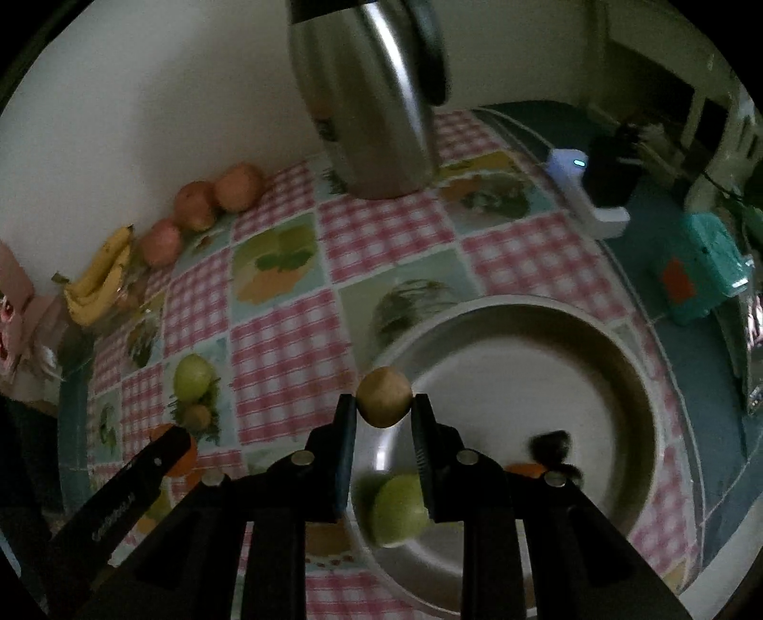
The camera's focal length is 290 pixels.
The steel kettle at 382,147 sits 24.4 cm from the camera.
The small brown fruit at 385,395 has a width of 2.4 cm.
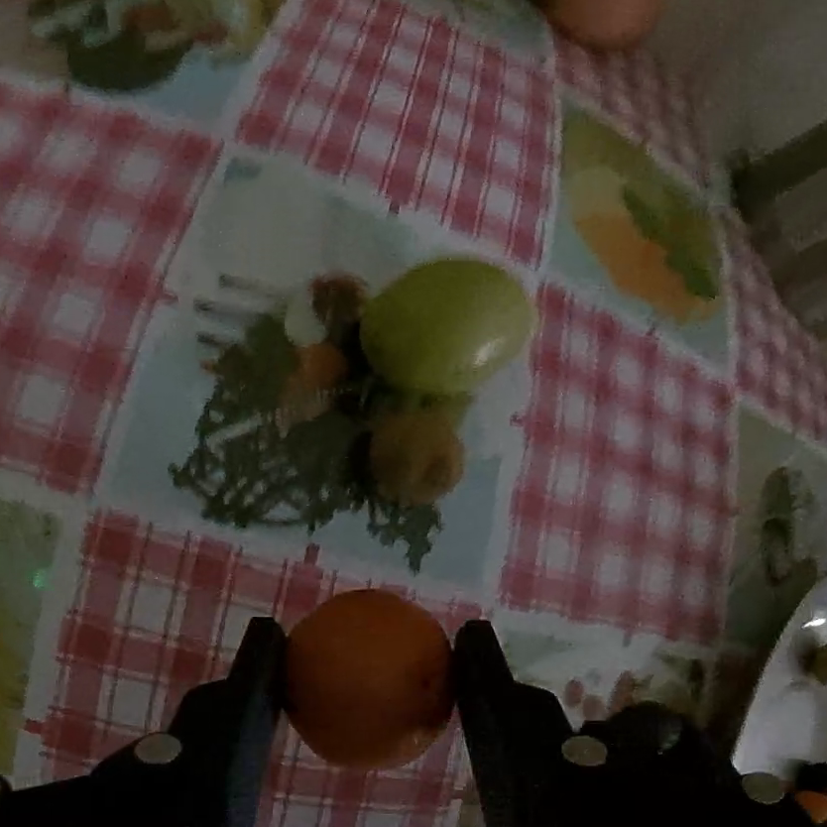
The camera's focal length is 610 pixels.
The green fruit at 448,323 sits 15.8 cm from the camera.
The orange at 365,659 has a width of 3.0 cm.
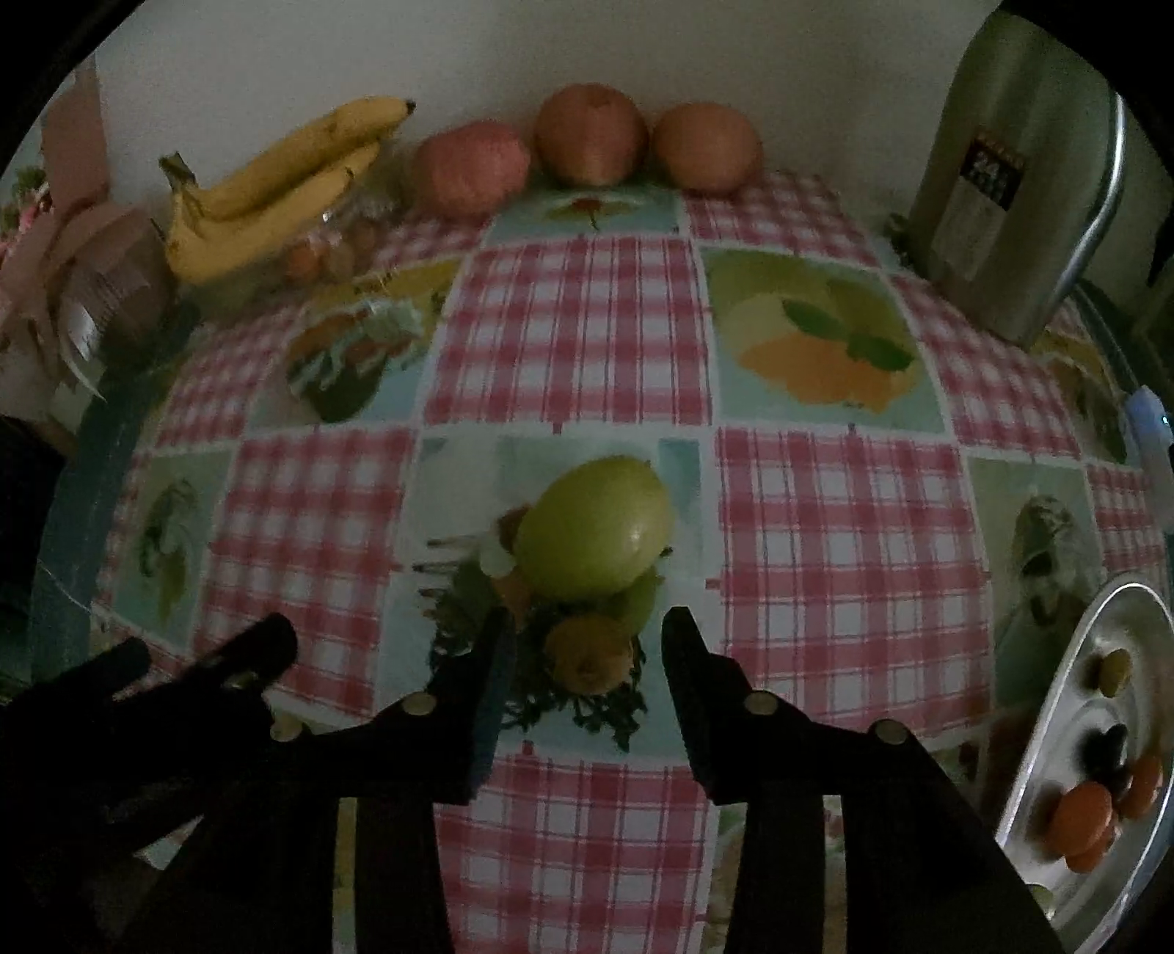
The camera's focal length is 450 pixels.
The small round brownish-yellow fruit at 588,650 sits 12.5 cm from the camera.
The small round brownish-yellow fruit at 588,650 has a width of 2.6 cm.
